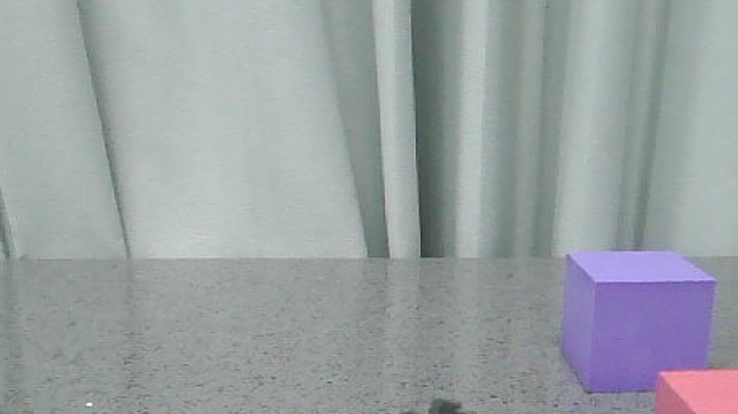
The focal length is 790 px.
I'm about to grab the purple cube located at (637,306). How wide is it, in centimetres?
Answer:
8.0 centimetres
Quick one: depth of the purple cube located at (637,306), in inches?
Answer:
15.5 inches
